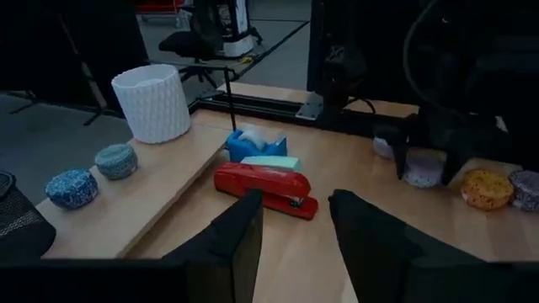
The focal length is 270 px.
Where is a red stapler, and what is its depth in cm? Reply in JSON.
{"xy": [285, 186], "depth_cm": 41.3}
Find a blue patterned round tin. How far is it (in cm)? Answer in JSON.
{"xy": [72, 188], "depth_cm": 40.3}
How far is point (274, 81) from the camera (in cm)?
270.7
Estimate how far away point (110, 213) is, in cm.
40.3
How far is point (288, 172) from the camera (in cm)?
42.7
